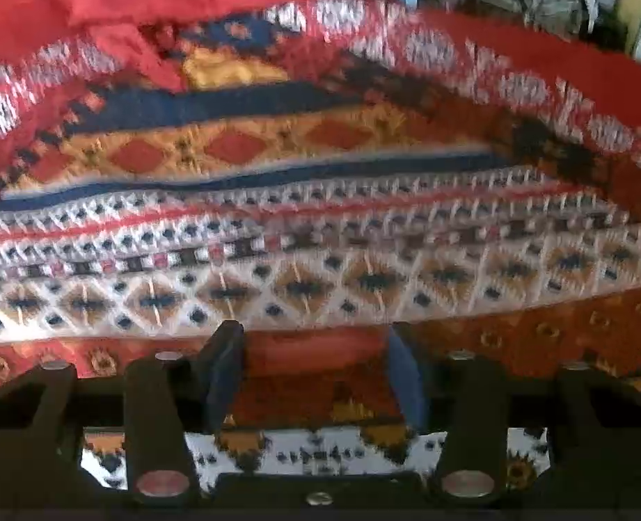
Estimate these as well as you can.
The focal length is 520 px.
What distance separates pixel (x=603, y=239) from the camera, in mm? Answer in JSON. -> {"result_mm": 197}
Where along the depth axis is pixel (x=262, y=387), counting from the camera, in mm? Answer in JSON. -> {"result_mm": 167}
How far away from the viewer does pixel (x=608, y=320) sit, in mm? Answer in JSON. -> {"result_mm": 177}
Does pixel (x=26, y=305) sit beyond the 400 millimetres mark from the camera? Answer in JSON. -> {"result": false}
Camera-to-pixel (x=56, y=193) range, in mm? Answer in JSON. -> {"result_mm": 212}
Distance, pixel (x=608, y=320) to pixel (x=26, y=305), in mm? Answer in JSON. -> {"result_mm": 224}
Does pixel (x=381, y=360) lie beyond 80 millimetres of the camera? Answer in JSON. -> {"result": true}
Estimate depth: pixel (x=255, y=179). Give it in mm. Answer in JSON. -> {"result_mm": 215}
